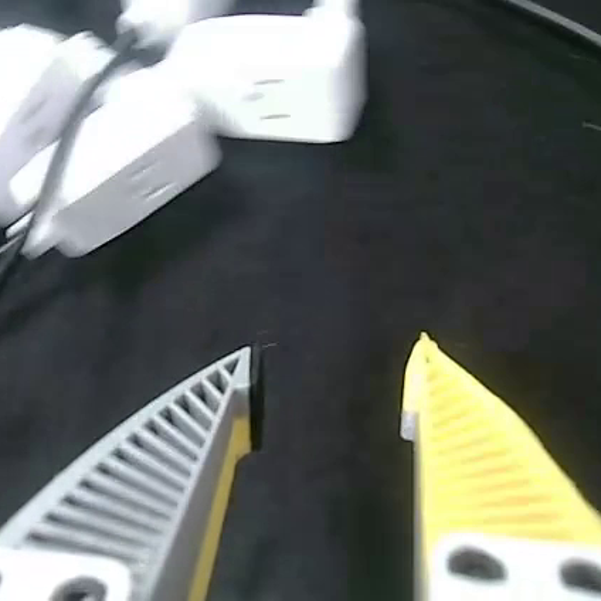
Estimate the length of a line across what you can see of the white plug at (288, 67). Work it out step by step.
Real size ≈ 5.3 cm
Endpoints: (185, 82), (363, 57)
Size in the image = sqrt((363 - 185)^2 + (82 - 57)^2) = 180 px
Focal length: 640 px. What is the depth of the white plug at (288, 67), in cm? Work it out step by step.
Distance = focal length * real size / size in the image = 640 * 5.3 / 180 = 18.8 cm
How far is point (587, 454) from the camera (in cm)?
15.7
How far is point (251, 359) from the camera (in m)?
0.124
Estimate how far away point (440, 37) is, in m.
0.208
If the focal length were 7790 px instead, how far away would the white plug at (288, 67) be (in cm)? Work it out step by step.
Distance = focal length * real size / size in the image = 7790 * 5.3 / 180 = 229.4 cm
